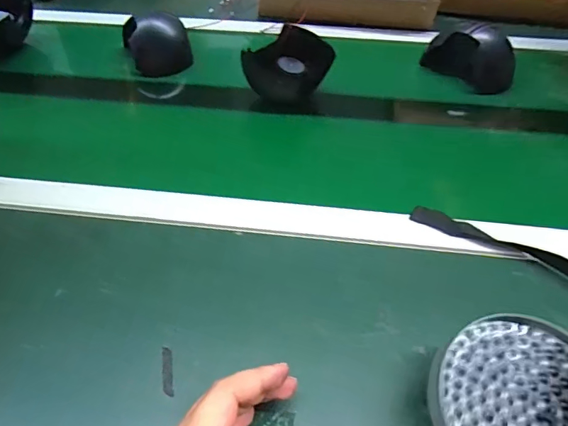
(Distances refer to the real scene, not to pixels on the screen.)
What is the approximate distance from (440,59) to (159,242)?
0.49 metres

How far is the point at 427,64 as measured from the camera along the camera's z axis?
669 millimetres

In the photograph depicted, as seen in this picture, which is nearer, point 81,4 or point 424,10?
point 424,10

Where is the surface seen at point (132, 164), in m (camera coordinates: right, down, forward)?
(-0.273, -0.086, 0.738)

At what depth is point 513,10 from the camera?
747 mm

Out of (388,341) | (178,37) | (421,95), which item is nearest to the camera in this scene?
(388,341)

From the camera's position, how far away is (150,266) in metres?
0.40

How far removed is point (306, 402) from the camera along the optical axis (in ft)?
1.04

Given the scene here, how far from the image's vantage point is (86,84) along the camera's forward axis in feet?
2.14

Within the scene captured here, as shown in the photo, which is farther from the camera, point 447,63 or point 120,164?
point 120,164

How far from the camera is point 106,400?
350 mm

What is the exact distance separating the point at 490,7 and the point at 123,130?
0.65 meters

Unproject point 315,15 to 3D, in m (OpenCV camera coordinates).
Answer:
(0.050, -0.329, 0.715)

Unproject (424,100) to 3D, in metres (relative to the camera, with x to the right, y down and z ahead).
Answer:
(0.214, -0.176, 0.690)

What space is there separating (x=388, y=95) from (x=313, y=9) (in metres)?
0.19

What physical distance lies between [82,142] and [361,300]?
0.54 m

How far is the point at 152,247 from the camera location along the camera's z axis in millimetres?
408

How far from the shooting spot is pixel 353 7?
71.2 cm

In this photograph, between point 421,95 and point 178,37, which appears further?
point 421,95

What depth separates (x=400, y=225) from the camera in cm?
44.9

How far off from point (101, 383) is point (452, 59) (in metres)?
0.61

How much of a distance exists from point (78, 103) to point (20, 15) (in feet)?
0.50

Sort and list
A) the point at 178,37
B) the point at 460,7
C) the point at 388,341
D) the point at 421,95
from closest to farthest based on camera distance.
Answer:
the point at 388,341
the point at 178,37
the point at 421,95
the point at 460,7
